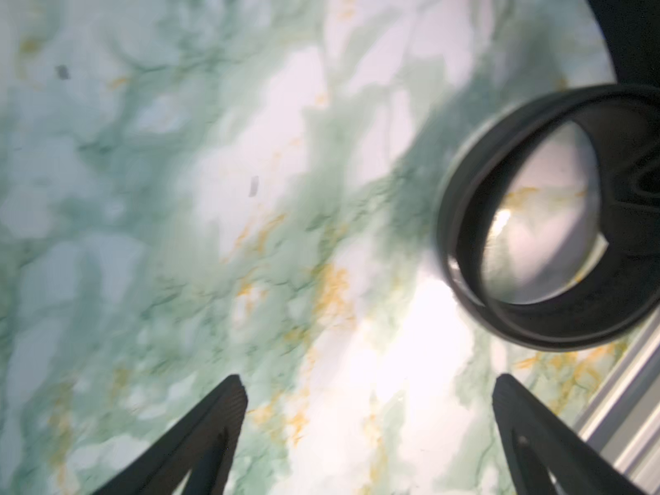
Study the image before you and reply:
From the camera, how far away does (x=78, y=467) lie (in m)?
0.19

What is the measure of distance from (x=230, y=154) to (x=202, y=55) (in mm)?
46

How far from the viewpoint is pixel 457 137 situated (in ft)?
0.46

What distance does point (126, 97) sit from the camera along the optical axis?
0.484 feet

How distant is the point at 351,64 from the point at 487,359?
0.576ft

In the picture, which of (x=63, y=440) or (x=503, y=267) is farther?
(x=63, y=440)

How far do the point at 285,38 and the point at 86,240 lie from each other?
0.468ft

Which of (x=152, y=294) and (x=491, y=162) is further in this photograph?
(x=152, y=294)

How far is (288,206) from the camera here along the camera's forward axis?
15.2 cm

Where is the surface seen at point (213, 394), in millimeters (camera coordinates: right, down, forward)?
(-33, 40, 88)

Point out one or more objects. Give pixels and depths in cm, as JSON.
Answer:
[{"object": "coiled belt", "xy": [575, 330], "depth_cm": 13.4}, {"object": "worktop", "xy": [404, 342], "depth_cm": 16.3}]

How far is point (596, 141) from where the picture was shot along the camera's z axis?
0.432 ft

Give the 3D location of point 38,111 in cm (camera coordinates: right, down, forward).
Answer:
(-14.1, -6.3, 15.1)

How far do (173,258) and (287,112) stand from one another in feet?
0.31

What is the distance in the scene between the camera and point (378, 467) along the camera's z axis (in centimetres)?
18.0

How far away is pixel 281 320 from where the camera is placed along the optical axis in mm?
165

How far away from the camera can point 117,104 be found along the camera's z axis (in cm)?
14.8

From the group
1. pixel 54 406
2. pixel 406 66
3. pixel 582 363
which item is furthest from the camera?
pixel 54 406
